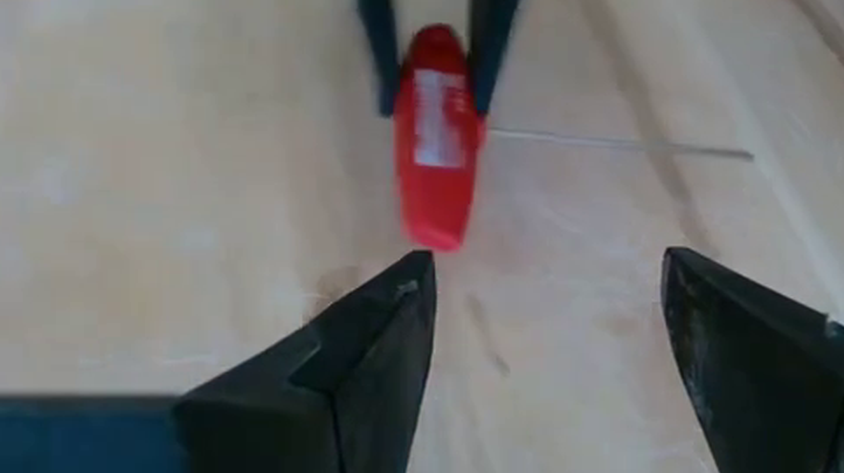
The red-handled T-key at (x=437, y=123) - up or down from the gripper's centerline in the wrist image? up
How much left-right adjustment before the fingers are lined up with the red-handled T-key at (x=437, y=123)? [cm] 2.8 left
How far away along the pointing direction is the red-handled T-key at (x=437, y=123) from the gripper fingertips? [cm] 6.8
